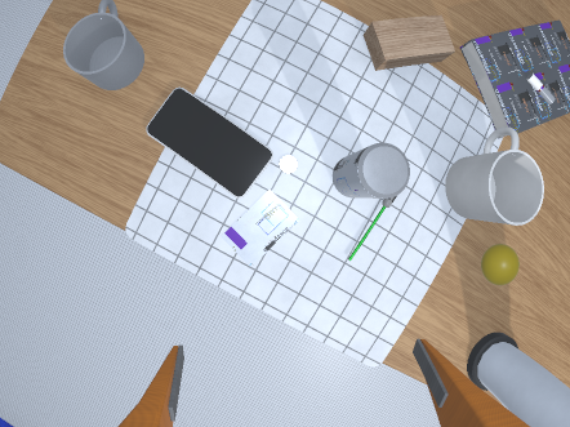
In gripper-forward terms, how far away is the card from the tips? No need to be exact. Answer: 33 centimeters.
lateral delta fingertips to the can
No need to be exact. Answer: 10 centimeters right.
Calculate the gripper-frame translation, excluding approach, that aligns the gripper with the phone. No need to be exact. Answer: 6 centimeters left, 0 centimeters up.
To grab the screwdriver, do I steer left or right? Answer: Right.
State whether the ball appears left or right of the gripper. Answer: Right.
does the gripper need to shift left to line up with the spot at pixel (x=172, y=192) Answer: Yes.
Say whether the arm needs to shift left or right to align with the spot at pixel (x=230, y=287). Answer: Left.
